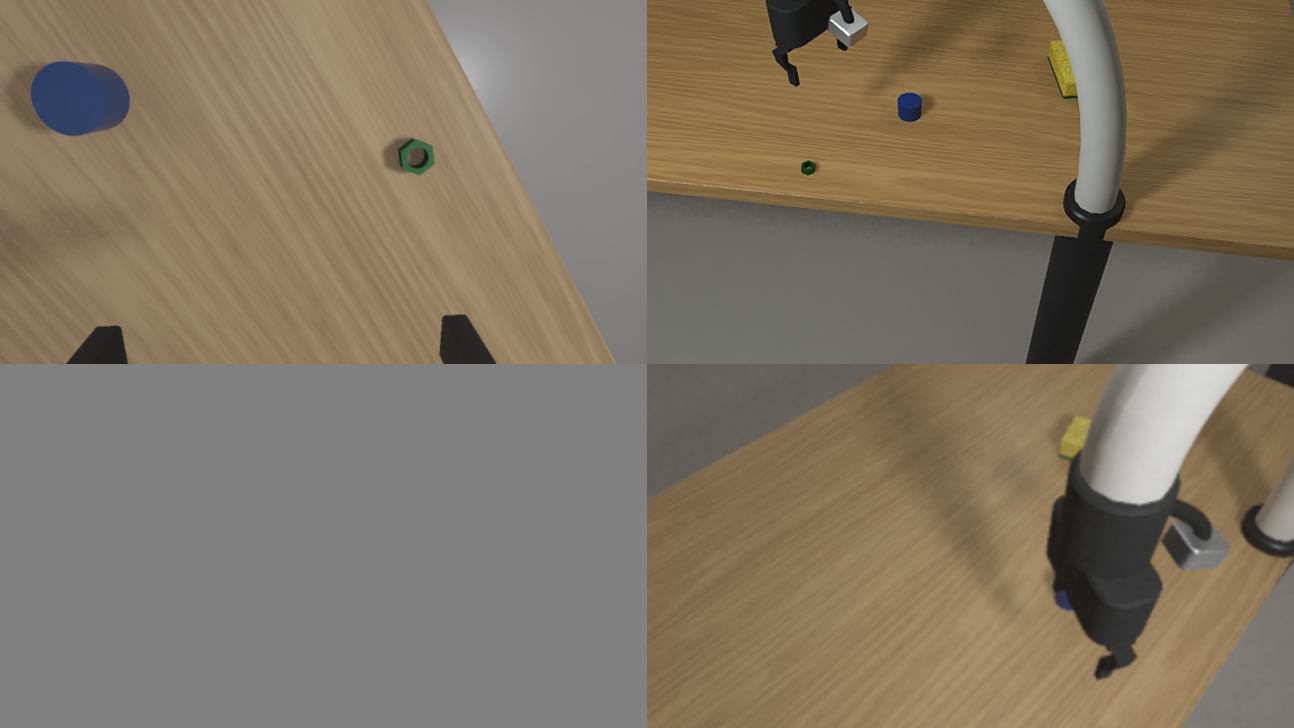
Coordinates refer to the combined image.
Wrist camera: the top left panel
Is the nut seen at (422, 164) on the gripper's line, within 0.04 m?
=> No.
Identify whether the end effector should move up or down in the wrist image to point at the cylinder seen at (79, 97).
=> Up.
How far ahead, along the approach direction, is the nut seen at (422, 164) from the gripper fingers?
=> 0.138 m.
How far is the cylinder seen at (79, 97) displaced sideways from the gripper fingers?
=> 0.115 m to the left.
Give the along-axis distance from the fingertip plane to the cylinder seen at (79, 97).
=> 0.120 m.
